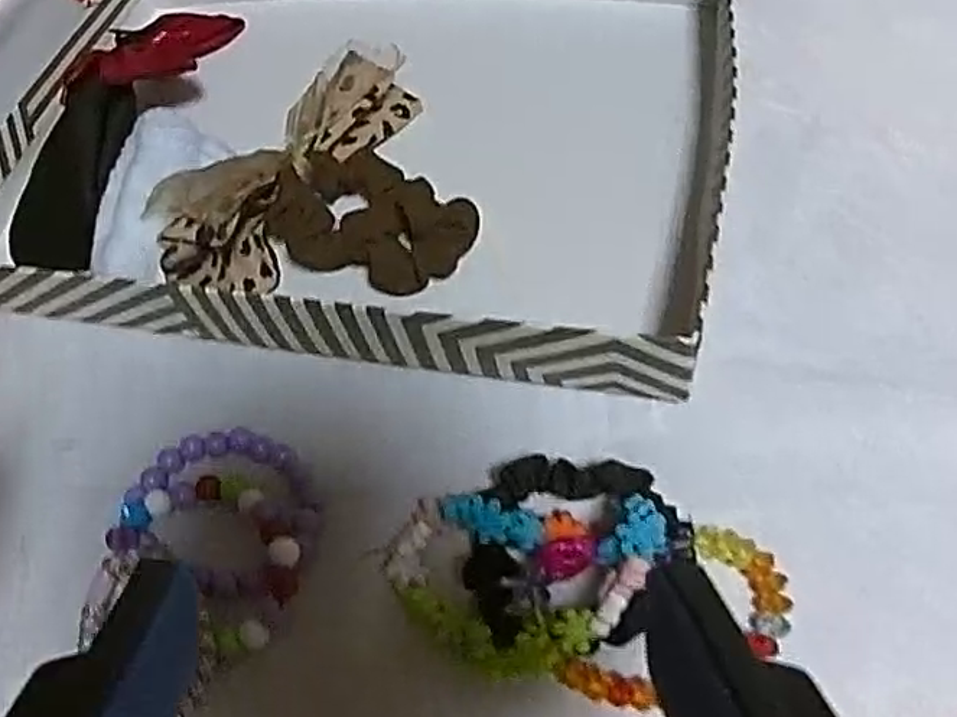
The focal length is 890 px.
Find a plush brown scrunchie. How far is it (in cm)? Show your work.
Pixel: (409, 240)
Opposite edges: (275, 189), (469, 250)
Span in pixels = √((469 - 275)² + (250 - 189)²) = 203 px
True span ≈ 7.6 cm
Distance from the camera = focal length · true span / span in pixels = 890 · 7.6 / 203 = 33.3 cm
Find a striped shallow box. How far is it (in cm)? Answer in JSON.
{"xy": [393, 336], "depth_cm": 28.8}
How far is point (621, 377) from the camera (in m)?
0.273
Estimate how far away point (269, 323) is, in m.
0.303
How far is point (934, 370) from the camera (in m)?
0.264
